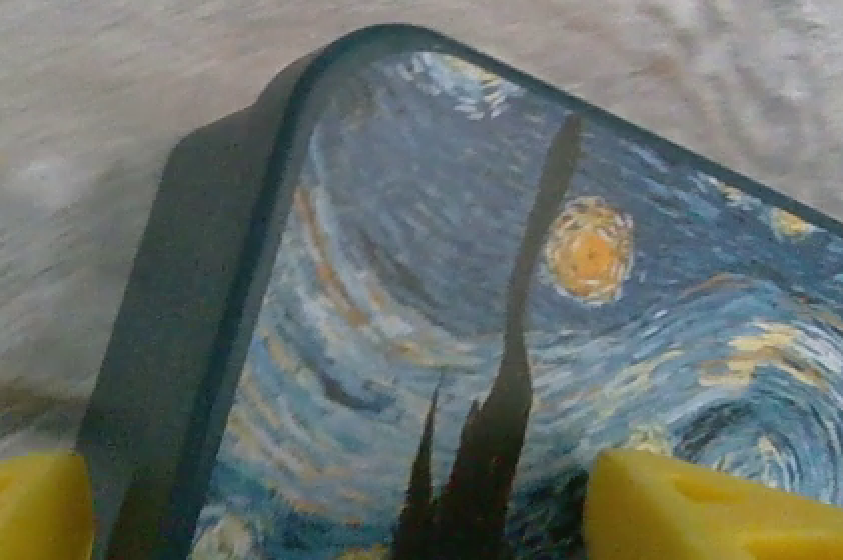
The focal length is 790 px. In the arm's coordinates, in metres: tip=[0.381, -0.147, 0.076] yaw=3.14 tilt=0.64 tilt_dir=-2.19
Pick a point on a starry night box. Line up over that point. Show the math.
Starry night box: at (425, 281)
Where the gripper would land: (337, 496)
Error right in the image ~ 0.006 m
Error up in the image ~ 0.025 m
Image right, in the arm's axes = (cos(yaw), sin(yaw)) = (cos(3.14), sin(3.14)) = (-1.000, 0.002)
Image up, in the arm's axes = (-sin(yaw), cos(yaw)) = (-0.002, -1.000)
Move = error right * image right + error up * image up = 0.006 * (-1.000, 0.002) + 0.025 * (-0.002, -1.000) = (-0.006, -0.025) m
Goal = tip + move = (0.381, -0.147) + (-0.006, -0.025) = (0.375, -0.172) m
Distance to move = sqrt((-0.006)**2 + (-0.025)**2) = 0.026 m
Lined up before the move (within 0.02 m)? 0.026 >= 0.02, so no
